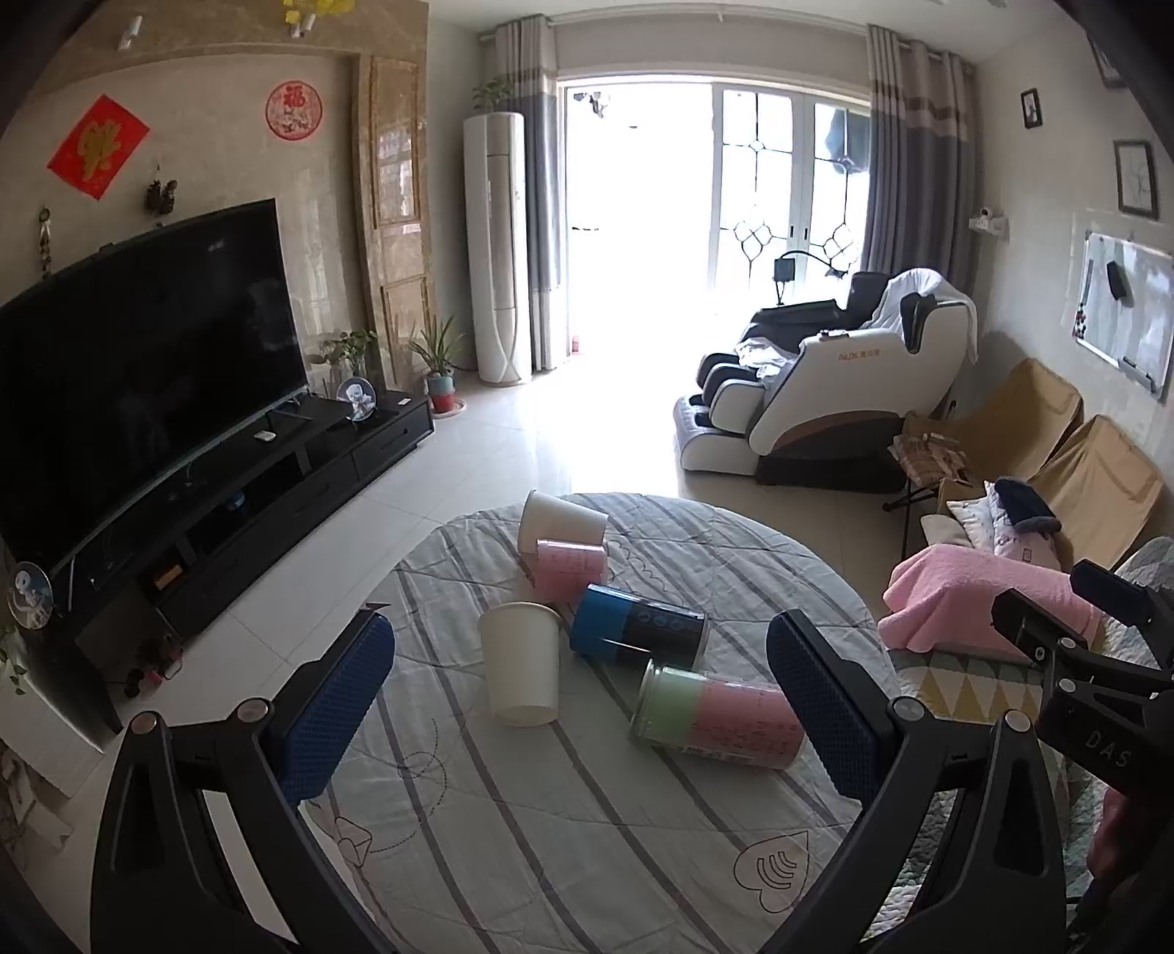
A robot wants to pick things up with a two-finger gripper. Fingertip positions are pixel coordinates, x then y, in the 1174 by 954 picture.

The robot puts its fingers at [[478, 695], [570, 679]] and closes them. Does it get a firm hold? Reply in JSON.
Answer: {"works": true}

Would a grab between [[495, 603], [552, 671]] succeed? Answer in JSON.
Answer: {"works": false, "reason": "slips"}

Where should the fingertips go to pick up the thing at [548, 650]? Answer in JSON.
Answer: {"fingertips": [[473, 673], [572, 666]]}

